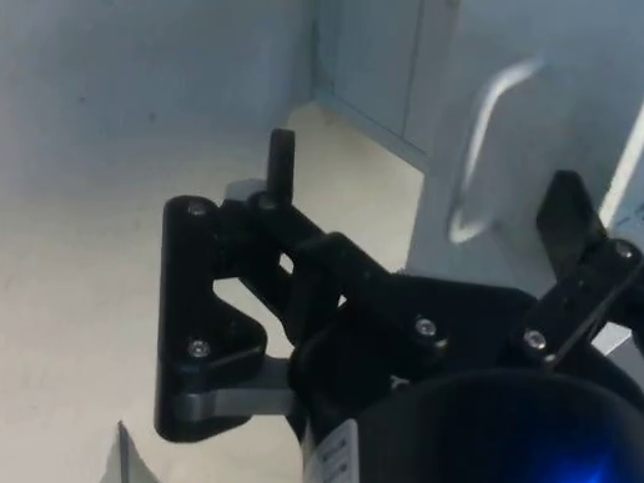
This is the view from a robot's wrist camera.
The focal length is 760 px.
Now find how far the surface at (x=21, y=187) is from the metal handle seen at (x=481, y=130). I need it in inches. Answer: roughly 13.2 inches
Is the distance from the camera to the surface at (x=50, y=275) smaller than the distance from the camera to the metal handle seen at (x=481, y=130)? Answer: no
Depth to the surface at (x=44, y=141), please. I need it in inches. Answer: roughly 18.6 inches
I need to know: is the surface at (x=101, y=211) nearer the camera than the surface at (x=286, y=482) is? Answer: yes
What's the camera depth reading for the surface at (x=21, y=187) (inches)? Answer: roughly 18.8 inches
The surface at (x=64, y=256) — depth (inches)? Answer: roughly 21.0 inches
